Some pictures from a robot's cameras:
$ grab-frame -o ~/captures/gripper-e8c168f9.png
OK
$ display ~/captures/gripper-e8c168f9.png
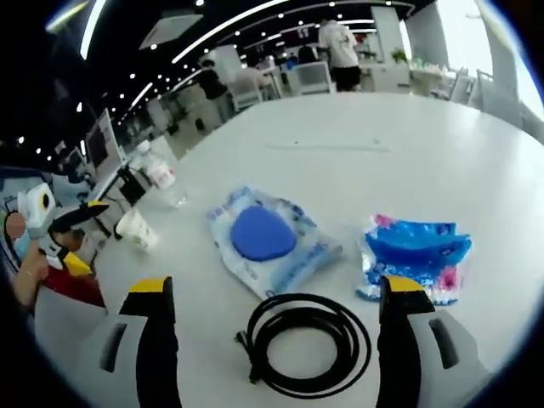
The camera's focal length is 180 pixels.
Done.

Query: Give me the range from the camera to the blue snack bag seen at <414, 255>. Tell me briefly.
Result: About 14 cm from the camera.
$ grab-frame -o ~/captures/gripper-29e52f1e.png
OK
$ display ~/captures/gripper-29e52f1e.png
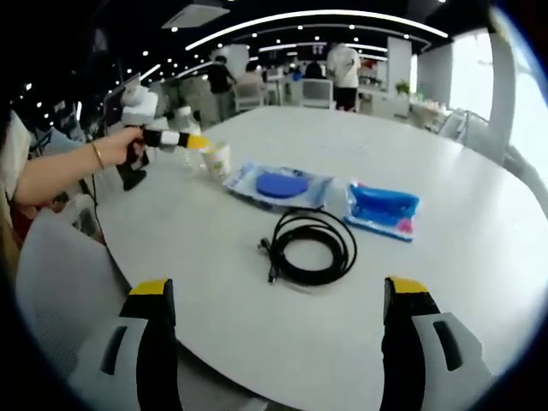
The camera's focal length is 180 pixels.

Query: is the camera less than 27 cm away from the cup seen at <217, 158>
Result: no
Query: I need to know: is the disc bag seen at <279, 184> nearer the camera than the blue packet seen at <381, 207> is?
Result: no
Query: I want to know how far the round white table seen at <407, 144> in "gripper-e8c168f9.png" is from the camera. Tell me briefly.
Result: It's roughly 32 cm from the lens.
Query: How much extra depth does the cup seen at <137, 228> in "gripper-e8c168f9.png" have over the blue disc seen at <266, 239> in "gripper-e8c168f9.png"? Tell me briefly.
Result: The cup seen at <137, 228> in "gripper-e8c168f9.png" sits 4 cm further back.
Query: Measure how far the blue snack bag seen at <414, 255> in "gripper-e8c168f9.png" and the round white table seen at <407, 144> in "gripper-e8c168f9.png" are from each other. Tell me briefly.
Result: 30 cm
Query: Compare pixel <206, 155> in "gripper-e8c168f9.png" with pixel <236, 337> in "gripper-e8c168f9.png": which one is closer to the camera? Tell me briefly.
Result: Pixel <236, 337> in "gripper-e8c168f9.png" is closest.
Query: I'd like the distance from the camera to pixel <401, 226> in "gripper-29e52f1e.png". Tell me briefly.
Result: The depth is 25 cm.
